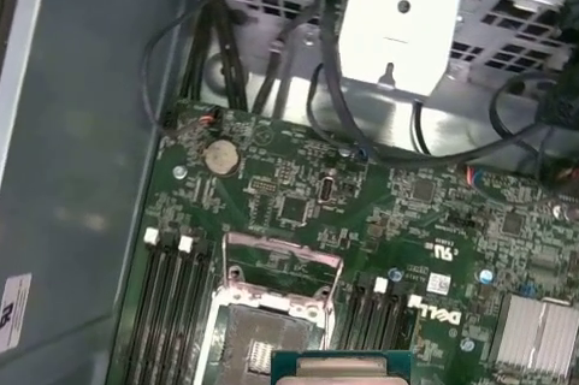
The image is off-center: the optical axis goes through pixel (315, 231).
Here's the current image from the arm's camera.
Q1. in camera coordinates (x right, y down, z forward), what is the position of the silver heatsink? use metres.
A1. (0.133, 0.065, 0.284)

